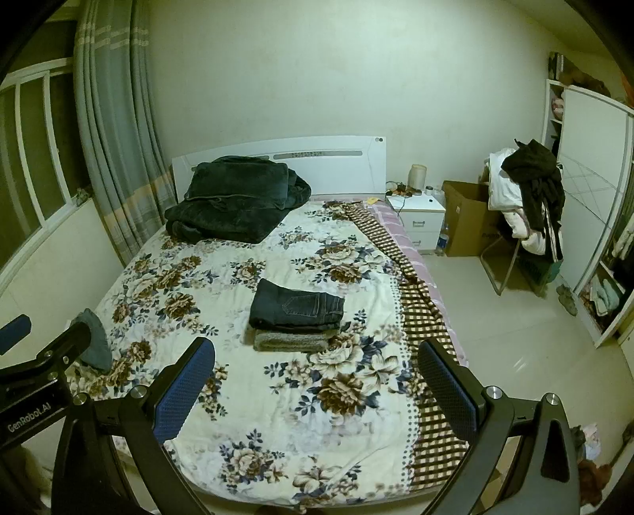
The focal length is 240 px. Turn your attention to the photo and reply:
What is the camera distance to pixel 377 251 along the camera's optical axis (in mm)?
1238

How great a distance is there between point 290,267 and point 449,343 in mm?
787

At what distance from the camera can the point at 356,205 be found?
5.524ft

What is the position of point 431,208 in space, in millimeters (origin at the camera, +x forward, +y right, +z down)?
(1746, 928, -481)

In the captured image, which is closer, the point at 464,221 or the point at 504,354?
the point at 504,354

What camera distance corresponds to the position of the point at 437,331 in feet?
2.662

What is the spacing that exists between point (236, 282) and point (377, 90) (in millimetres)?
1727

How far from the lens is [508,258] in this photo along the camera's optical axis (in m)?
1.855

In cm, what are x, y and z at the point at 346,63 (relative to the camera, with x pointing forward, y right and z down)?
(136.1, 23.9, -155.9)

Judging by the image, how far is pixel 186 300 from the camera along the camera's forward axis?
3.289ft

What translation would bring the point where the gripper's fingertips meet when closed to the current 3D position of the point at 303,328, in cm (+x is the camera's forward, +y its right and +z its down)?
(64.0, -3.9, 15.5)

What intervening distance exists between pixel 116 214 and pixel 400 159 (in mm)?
2230

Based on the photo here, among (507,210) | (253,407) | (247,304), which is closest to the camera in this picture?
(253,407)

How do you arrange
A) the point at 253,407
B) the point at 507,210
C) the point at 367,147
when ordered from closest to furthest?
the point at 253,407 → the point at 507,210 → the point at 367,147

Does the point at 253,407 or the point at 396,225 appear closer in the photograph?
the point at 253,407

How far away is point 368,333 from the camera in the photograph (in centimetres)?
84.6

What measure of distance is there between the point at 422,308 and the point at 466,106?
1882mm

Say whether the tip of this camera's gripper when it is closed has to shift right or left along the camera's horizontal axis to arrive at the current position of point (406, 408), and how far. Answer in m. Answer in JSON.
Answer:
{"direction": "right", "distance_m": 0.276}

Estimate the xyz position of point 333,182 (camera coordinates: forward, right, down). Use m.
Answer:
(1.860, 0.146, -0.690)

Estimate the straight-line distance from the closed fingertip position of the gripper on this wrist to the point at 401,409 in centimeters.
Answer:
67.3

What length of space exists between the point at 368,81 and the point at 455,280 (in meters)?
1.730

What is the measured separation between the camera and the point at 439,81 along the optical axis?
1.362 metres

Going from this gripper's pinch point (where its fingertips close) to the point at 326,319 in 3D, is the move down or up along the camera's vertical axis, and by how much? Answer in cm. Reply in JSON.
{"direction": "down", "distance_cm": 12.6}

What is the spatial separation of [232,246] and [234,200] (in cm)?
32.0

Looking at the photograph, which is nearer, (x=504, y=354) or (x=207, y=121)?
(x=504, y=354)

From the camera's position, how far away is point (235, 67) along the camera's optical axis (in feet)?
4.435

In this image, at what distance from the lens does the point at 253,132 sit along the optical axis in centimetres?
171.2
